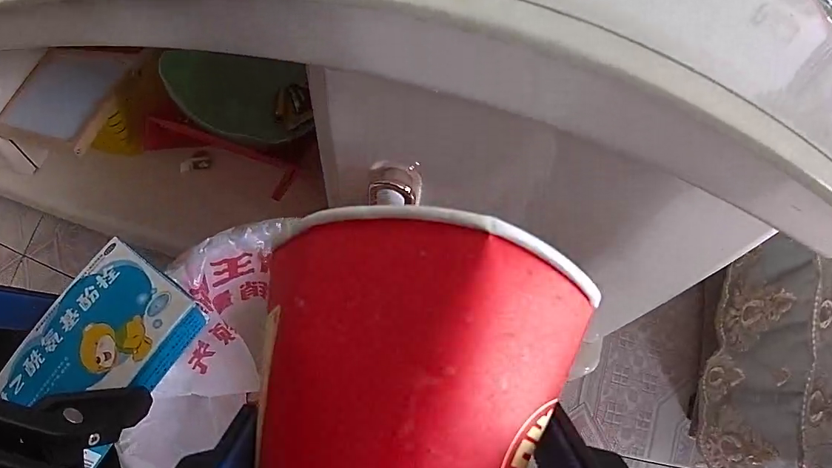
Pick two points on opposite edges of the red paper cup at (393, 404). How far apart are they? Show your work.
Real size ≈ 6.2 cm
Opposite edges: (265, 351), (528, 461)
Apparent size = √((528 − 265)² + (461 − 351)²) = 285 px
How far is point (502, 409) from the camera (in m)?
0.084
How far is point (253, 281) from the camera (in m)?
0.355
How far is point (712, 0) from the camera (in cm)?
11.7
